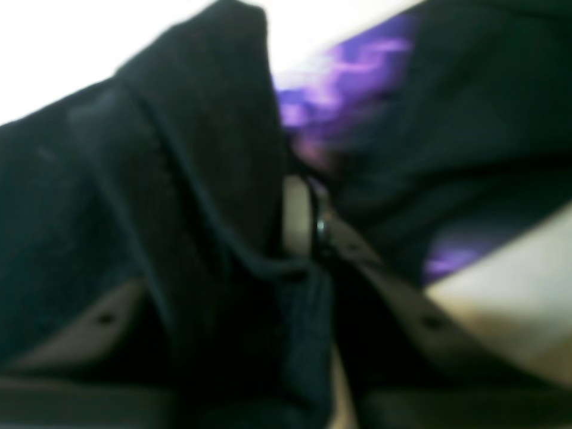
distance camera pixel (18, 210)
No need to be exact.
5 in
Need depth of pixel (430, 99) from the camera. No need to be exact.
5 in
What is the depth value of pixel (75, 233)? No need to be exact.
5 in
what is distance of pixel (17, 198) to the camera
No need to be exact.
5 in
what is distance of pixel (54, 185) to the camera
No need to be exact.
5 in
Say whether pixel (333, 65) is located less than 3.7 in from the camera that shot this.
No
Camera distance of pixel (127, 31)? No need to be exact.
6 in
